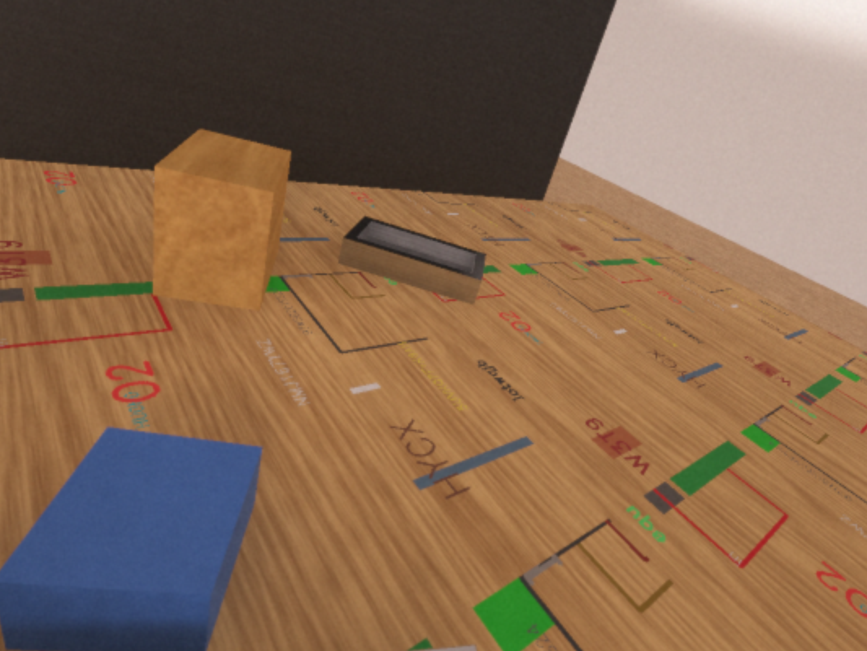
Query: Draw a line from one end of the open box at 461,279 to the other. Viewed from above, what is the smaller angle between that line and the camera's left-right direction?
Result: 9°
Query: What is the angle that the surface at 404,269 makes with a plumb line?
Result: 0°
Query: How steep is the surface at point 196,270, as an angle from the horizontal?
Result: 90°
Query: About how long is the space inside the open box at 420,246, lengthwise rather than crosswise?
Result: 7.2 centimetres
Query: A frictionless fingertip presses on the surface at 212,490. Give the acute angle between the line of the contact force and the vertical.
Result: 0°
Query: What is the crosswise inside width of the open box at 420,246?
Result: 3.4 centimetres
